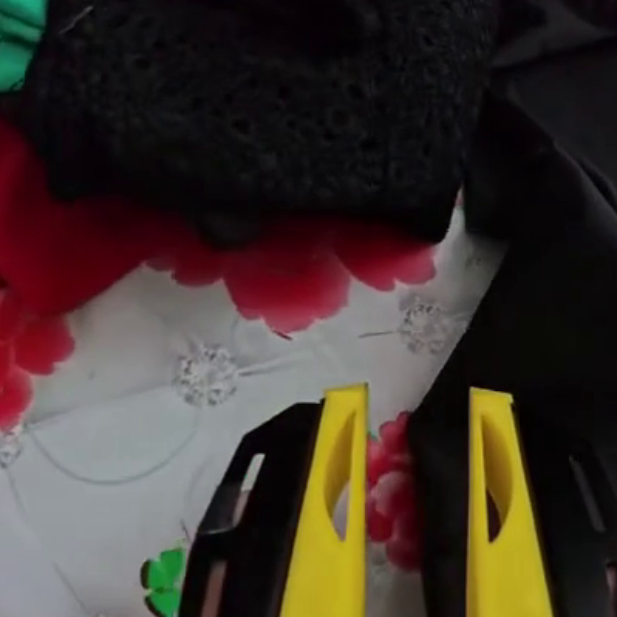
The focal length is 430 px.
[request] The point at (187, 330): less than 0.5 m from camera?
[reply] yes
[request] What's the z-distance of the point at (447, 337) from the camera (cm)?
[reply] roughly 24.6 cm
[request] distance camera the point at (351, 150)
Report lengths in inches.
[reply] roughly 8.4 in
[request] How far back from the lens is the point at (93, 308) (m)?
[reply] roughly 0.251 m
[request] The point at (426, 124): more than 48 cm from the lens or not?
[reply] no
